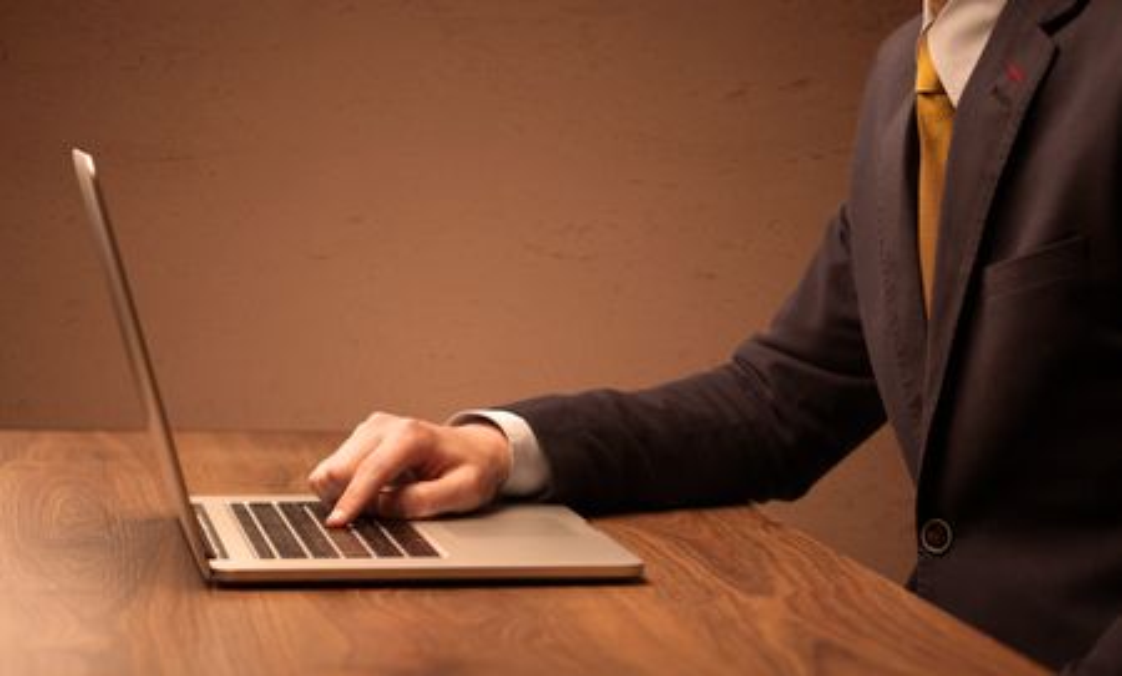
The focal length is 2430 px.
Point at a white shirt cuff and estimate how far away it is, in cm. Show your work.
Pixel: (519, 452)
Edge pixels: (484, 410), (542, 490)
Size in the image = √((542 − 484)² + (490 − 410)²) = 99 px
True size ≈ 5.9 cm
Depth = focal length × true size / size in the image = 2430 × 5.9 / 99 = 144.8 cm
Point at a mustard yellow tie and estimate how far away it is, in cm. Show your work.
Pixel: (931, 160)
Edge pixels: (926, 36), (928, 313)
Size in the image = √((928 − 926)² + (313 − 36)²) = 277 px
True size ≈ 17.4 cm
Depth = focal length × true size / size in the image = 2430 × 17.4 / 277 = 152.6 cm
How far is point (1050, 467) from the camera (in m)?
1.395
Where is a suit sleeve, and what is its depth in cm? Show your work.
Pixel: (724, 410)
Edge pixels: (544, 495), (863, 350)
Size in the image = √((863 − 544)² + (495 − 350)²) = 350 px
True size ≈ 22.9 cm
Depth = focal length × true size / size in the image = 2430 × 22.9 / 350 = 159.0 cm
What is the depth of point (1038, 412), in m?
1.388
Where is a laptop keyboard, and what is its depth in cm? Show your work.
Pixel: (320, 540)
Edge pixels: (238, 522), (440, 555)
Size in the image = √((440 − 238)² + (555 − 522)²) = 205 px
True size ≈ 10.9 cm
Depth = focal length × true size / size in the image = 2430 × 10.9 / 205 = 129.2 cm
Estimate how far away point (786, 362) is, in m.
1.642
